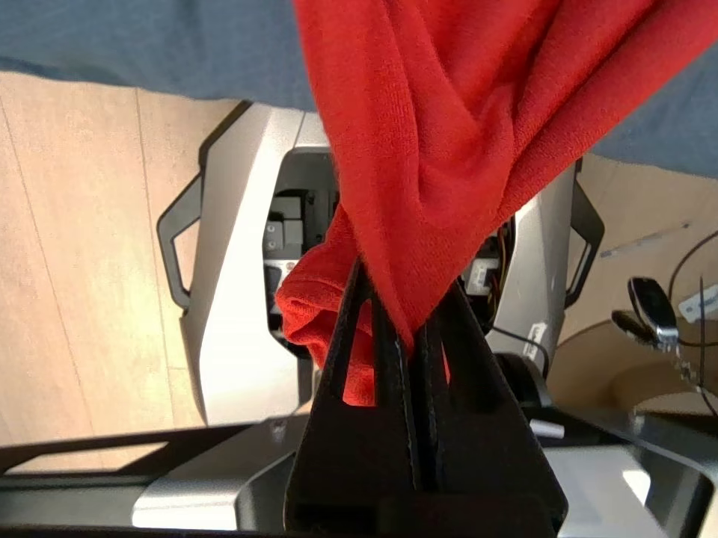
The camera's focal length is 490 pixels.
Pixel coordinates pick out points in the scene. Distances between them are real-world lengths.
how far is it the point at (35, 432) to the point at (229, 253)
947 millimeters.
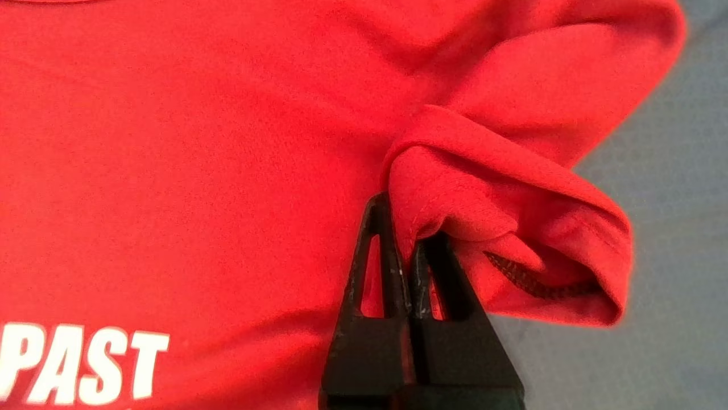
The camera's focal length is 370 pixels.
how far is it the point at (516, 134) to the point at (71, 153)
161 millimeters.
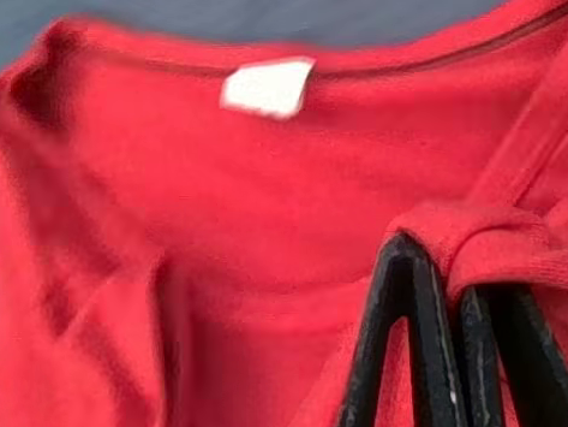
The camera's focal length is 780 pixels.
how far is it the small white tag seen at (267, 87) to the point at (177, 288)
75 millimeters.
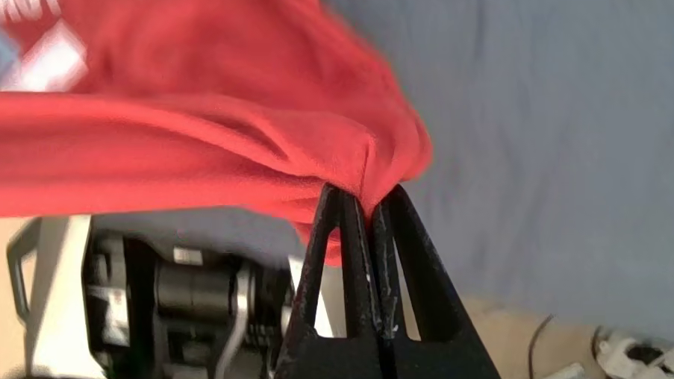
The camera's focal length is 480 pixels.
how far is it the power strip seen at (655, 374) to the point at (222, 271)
825 millimeters.
